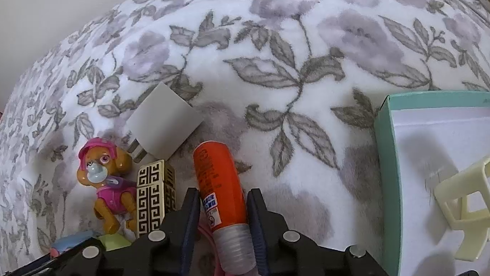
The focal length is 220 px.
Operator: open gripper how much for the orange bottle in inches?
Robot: 0.8
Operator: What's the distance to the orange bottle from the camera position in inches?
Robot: 4.5
